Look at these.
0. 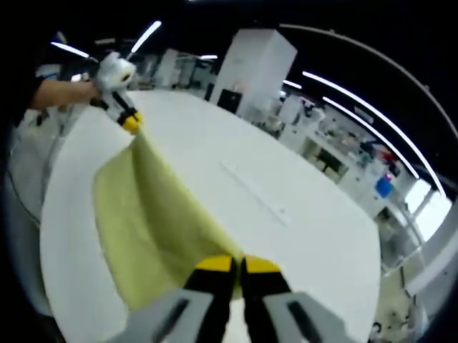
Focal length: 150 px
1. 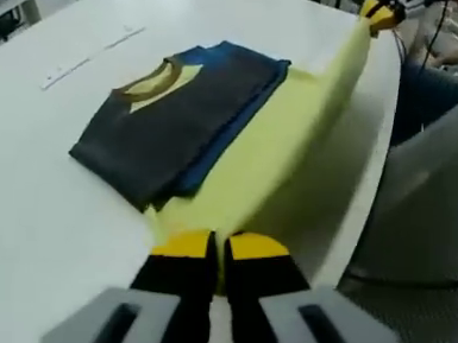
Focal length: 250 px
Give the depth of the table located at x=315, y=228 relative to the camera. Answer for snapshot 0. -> 15.2in
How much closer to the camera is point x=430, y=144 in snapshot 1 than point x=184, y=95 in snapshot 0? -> 45.8in
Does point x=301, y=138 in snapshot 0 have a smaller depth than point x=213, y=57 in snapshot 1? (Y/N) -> N
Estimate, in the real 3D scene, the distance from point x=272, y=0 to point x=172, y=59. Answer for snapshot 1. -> 17.4in
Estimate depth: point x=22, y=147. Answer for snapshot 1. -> 12.2in
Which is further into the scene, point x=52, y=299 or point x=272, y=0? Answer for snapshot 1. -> Point x=272, y=0
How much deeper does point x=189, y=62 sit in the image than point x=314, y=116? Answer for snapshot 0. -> 25.5in
